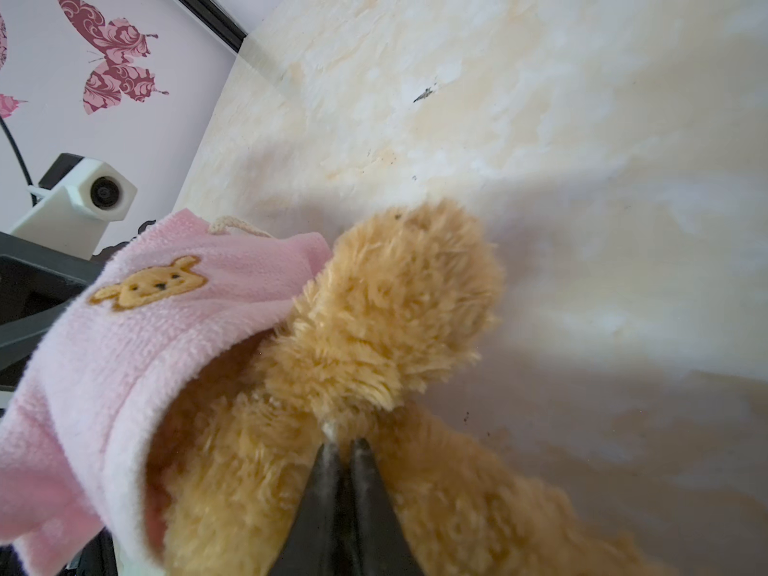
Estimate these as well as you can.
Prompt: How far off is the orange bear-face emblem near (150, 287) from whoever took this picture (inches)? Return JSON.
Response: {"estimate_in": 4}

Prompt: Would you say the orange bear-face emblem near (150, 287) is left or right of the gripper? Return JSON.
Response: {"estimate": "left"}

